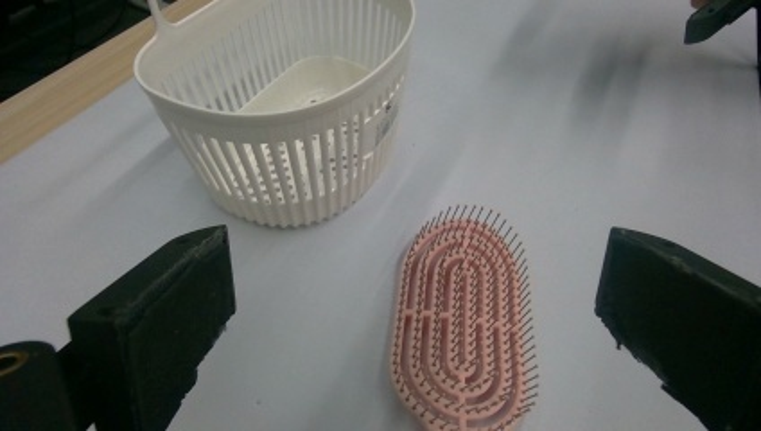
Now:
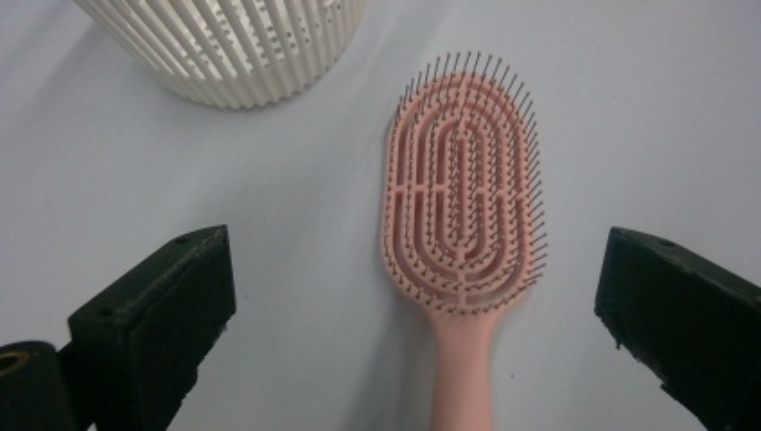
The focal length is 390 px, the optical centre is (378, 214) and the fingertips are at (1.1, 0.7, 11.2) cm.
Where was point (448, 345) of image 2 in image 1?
out of view
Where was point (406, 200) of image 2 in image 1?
[415, 323]
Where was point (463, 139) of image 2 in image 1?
[466, 274]
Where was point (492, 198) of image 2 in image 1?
[490, 329]
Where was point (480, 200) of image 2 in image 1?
[479, 330]
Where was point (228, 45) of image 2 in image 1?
[268, 175]
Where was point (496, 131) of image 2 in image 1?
[494, 271]
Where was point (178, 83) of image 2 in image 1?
[222, 199]
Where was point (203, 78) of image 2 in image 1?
[243, 198]
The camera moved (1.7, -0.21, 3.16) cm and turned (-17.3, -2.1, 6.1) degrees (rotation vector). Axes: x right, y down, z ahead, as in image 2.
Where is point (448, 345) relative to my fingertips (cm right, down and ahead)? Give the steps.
Same point in image 1: out of view, so can't triangulate
Depth ≈ 15.4 cm
Right of the camera = (x − centre x) × depth ÷ focal length = (448 − 378) × 15.4 ÷ 390 = 2.8 cm
Down from the camera = (y − centre y) × depth ÷ focal length = (345 − 214) × 15.4 ÷ 390 = 5.2 cm
From the fingertips = (right, down, depth) − fingertips = (2.8, 5.2, 15.4) − (1.1, 0.7, 11.2) = (1.7, 4.5, 4.2) cm
Would the fingertips close on that exact spot? no
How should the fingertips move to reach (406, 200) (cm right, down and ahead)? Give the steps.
Same point in image 1: (415, 323)
Lens distortion: small
Without the rotation = (415, 323) rotated by (17.3, 2.1, -6.1) degrees = (433, 198)
Shift in x = 433 − 406 = 27 px
Pixels from centre = 433 − 378 = 55 px
Depth = (focal length × move right − pixels from centre × move ahead) ÷ shift = (390 × 1.7 − 55 × 3.16) ÷ 27 = (663 − 173.8) ÷ 27 = 489.2 ÷ 27 = 18.1 cm
Right of the camera = (x − centre x) × depth ÷ focal length = (406 − 378) × 18.1 ÷ 390 = 1.3 cm
Down from the camera = (y − centre y) × depth ÷ focal length = (200 − 214) × 18.1 ÷ 390 = -0.6 cm
From the fingertips = (right, down, depth) − fingertips = (1.3, -0.6, 18.1) − (1.1, 0.7, 11.2) = (0.2, -1.3, 6.9) cm
Would the fingertips close on that exact spot? no
